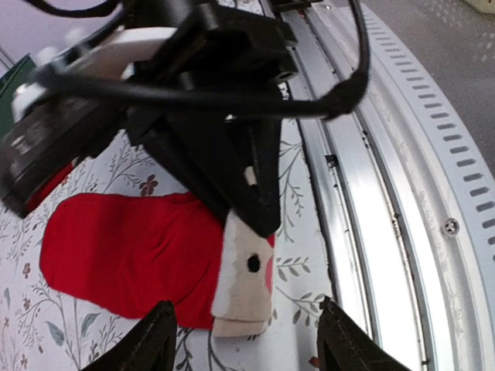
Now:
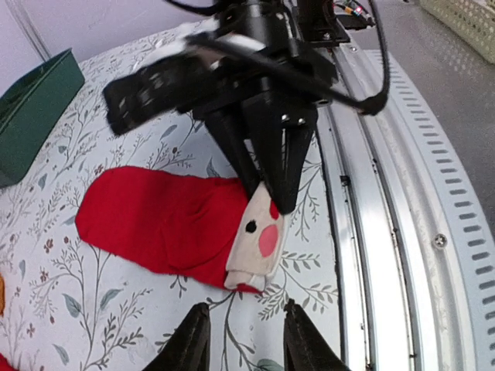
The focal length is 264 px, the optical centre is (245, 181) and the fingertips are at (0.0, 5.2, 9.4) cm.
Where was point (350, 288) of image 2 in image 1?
[348, 294]
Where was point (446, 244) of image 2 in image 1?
[458, 230]
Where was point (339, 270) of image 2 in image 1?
[334, 274]
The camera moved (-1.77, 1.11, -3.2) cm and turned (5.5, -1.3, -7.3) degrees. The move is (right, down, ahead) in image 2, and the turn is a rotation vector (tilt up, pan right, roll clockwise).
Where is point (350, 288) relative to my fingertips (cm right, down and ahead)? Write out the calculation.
Match in image 1: (348, 294)
Lens distortion: noticeable, but triangulation still works here
Without the rotation = (348, 294) rotated by (-5.5, 1.3, 7.3) degrees = (343, 340)
Disparity in y = 340 - 288 = 52 px
Pixels from centre = 340 - 181 = 159 px
Depth = (focal length · move down - pixels from centre · move ahead) / disparity = (264 · 1.11 - 159 · (-3.2)) / 52 = (293.04 - (-508.8)) / 52 = 801.84 / 52 = 15.4 cm
Right of the camera ≈ 6.9 cm
Down from the camera ≈ 7.0 cm
From the fingertips = (right, down, depth) - fingertips = (6.9, 7.0, 15.4) - (0.0, 5.2, 9.4) = (6.9, 1.8, 6.0) cm
Would closing now pinch that exact spot? no
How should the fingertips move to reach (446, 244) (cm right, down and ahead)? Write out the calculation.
Match in image 1: (458, 230)
Lens distortion: noticeable, but triangulation still works here
Without the rotation = (458, 230) rotated by (-5.5, 1.3, 7.3) degrees = (464, 287)
Disparity in y = 287 - 244 = 43 px
Pixels from centre = 287 - 181 = 106 px
Depth = (focal length · move down - pixels from centre · move ahead) / disparity = (264 · 1.11 - 106 · (-3.2)) / 43 = (293.04 - (-339.2)) / 43 = 632.24 / 43 = 14.7 cm
Right of the camera ≈ 14.4 cm
Down from the camera ≈ 4.5 cm
From the fingertips = (right, down, depth) - fingertips = (14.4, 4.5, 14.7) - (0.0, 5.2, 9.4) = (14.4, -0.7, 5.3) cm
Would closing now pinch that exact spot? no
